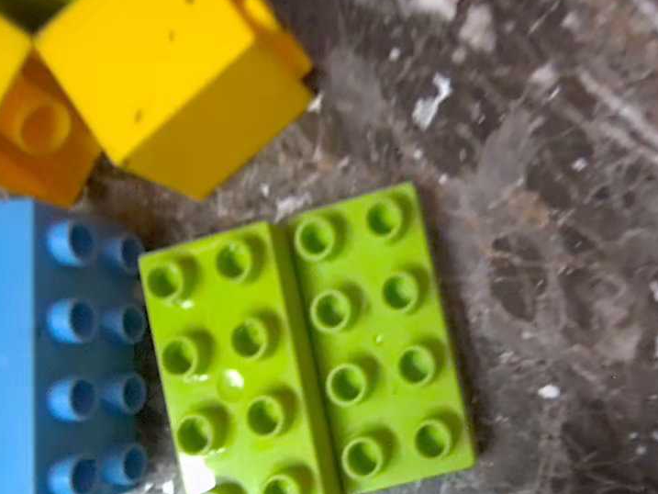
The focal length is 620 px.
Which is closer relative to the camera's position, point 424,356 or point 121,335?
point 424,356

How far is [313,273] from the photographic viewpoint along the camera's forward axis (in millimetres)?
153

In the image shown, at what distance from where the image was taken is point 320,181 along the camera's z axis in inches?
6.54

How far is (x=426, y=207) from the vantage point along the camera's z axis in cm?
15.5

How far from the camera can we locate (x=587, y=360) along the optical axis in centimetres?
13.5

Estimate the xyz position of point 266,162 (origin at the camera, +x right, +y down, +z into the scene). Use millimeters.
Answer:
(-13, -19, 172)

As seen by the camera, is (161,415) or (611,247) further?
(161,415)

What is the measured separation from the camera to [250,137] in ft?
0.546

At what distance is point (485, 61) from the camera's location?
0.509 ft

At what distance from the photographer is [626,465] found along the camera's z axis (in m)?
0.128

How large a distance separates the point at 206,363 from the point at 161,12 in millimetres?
69

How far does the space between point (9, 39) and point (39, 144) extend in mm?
23

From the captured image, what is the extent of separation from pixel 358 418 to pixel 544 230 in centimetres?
6.1

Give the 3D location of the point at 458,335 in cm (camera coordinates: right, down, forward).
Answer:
(3.2, 2.0, 14.7)

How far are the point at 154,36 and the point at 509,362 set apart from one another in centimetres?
10.0

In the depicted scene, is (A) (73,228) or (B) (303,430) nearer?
(B) (303,430)

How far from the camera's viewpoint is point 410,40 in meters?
0.163

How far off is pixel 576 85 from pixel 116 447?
0.451 feet

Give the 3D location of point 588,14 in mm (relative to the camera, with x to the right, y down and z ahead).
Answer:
(63, -53, 147)

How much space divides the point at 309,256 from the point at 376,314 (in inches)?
0.76

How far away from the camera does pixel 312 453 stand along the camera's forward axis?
136 millimetres
